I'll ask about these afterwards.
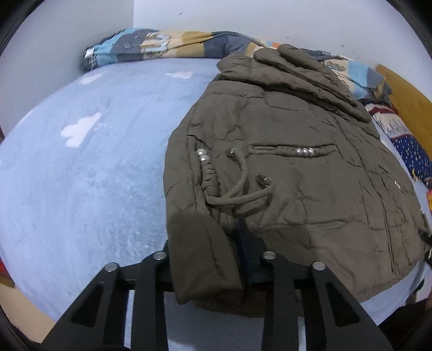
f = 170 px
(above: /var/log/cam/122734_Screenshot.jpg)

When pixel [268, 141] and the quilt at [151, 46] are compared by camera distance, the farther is the quilt at [151, 46].
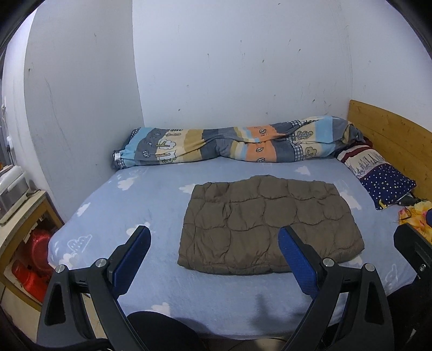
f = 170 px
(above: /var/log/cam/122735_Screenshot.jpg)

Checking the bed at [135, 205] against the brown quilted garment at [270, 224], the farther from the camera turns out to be the bed.
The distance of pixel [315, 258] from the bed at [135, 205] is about 71.0 centimetres.
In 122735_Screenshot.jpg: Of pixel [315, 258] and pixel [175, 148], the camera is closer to pixel [315, 258].
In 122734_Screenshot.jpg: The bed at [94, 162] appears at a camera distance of 16.5 centimetres.
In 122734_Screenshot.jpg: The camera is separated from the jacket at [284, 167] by 15.9 centimetres.
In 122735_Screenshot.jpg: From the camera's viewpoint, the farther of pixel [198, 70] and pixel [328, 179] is pixel [198, 70].
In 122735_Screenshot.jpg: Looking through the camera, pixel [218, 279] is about 36.8 centimetres away.
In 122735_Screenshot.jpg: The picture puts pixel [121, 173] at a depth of 95.3 centimetres.
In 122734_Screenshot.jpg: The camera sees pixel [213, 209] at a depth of 12.0 centimetres.
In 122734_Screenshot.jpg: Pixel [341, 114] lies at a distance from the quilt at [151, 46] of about 72.4 centimetres.
